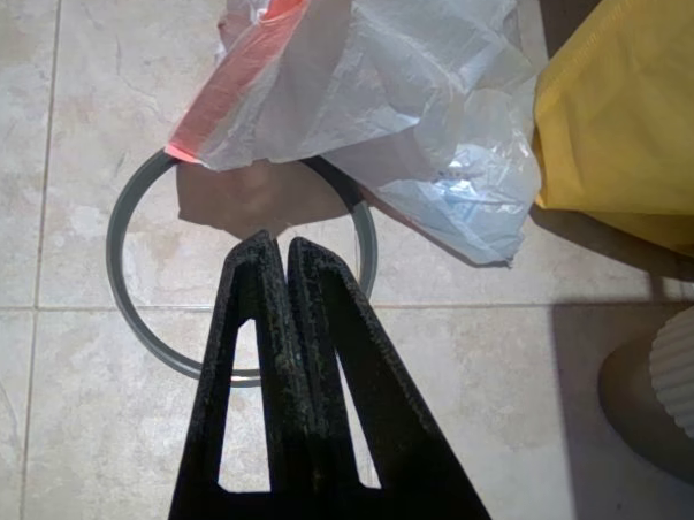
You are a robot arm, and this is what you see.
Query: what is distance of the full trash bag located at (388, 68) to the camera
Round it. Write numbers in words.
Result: fifty-five centimetres
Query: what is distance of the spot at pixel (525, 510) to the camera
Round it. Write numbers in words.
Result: sixty-seven centimetres
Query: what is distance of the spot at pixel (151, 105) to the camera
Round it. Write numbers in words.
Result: seventy-five centimetres
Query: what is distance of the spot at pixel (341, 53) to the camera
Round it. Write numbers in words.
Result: forty-nine centimetres
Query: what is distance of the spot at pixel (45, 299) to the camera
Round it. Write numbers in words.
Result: sixty-seven centimetres
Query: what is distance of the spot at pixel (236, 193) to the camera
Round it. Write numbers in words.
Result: seventy-three centimetres
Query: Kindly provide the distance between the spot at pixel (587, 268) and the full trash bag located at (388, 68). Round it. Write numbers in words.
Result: thirty-two centimetres
